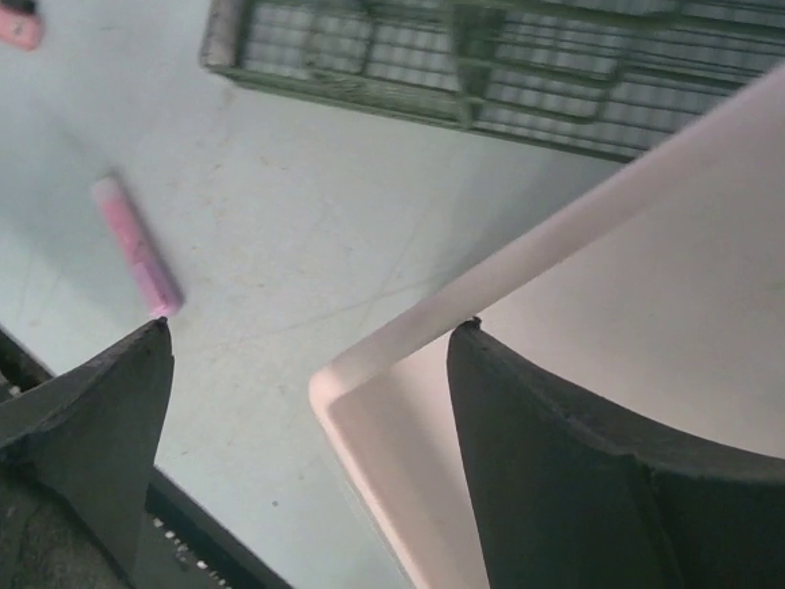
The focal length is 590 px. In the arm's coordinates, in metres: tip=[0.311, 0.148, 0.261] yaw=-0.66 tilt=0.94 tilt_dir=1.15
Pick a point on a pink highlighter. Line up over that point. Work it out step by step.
Pink highlighter: at (152, 278)
Going straight down, the gripper lands at: (428, 294)
Error right in the picture ≈ -0.199 m
Error up in the picture ≈ 0.010 m
Picture right, in the arm's axes = (cos(yaw), sin(yaw)) = (cos(-0.66), sin(-0.66)) = (0.790, -0.613)
Picture up, in the arm's axes = (-sin(yaw), cos(yaw)) = (0.613, 0.790)
Move = error right · picture right + error up · picture up = -0.199 · (0.790, -0.613) + 0.010 · (0.613, 0.790) = (-0.151, 0.130) m
Goal = tip + move = (0.311, 0.148) + (-0.151, 0.130) = (0.160, 0.278) m
Length of the move = √((-0.151)² + 0.130²) = 0.199 m
Lined up before moving (within 0.02 m)? 0.199 ≥ 0.02, so no
